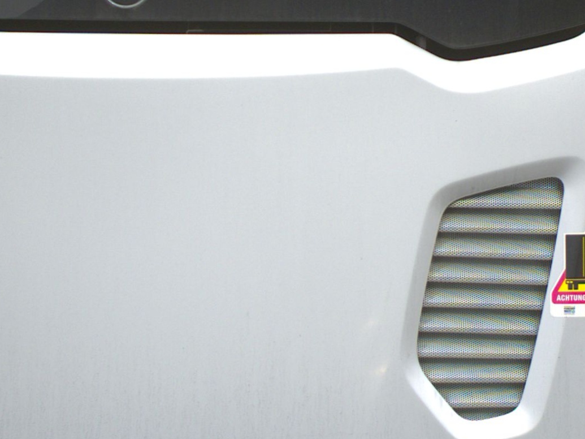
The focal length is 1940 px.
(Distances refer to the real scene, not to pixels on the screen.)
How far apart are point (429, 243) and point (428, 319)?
0.50 ft

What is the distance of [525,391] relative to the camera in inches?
153

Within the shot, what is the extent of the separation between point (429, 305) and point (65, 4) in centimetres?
92

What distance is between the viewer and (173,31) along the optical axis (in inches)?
151

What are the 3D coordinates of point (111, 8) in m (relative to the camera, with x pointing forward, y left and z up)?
(3.81, 0.35, 0.41)

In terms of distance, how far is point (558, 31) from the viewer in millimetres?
3844

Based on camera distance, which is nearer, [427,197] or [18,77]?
[18,77]

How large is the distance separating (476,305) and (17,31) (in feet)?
3.46

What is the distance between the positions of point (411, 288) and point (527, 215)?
0.95 ft

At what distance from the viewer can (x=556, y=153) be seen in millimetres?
3810

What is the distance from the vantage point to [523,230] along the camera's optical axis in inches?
152

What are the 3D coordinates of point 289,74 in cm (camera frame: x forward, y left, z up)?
(379, 1, 28)

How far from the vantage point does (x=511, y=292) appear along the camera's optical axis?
3.94 meters

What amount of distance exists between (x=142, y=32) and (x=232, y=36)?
185 mm

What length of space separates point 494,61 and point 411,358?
0.60 meters

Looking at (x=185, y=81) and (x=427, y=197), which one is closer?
(x=185, y=81)

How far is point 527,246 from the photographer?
12.7ft

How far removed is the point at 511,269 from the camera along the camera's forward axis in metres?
3.89

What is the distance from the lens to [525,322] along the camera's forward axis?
154 inches

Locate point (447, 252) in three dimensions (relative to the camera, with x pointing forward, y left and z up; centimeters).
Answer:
(382, -31, -6)
